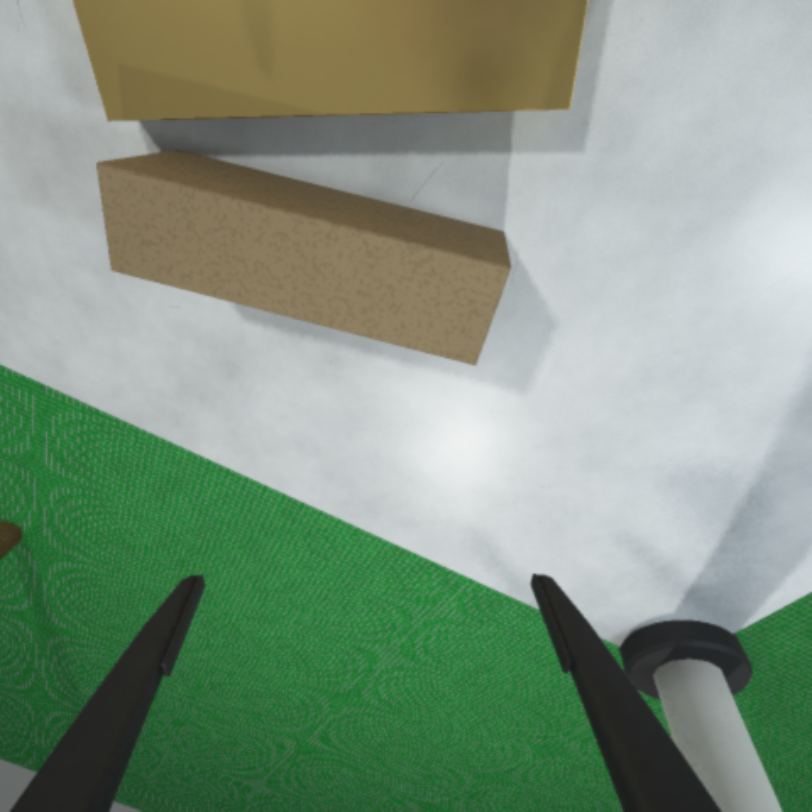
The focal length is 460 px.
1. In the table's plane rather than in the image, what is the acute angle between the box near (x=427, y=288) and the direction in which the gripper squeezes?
10 deg.
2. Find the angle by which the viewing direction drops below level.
56 deg.
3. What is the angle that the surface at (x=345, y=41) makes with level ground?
0 deg.
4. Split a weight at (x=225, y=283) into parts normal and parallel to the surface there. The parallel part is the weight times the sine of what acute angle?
0 deg.
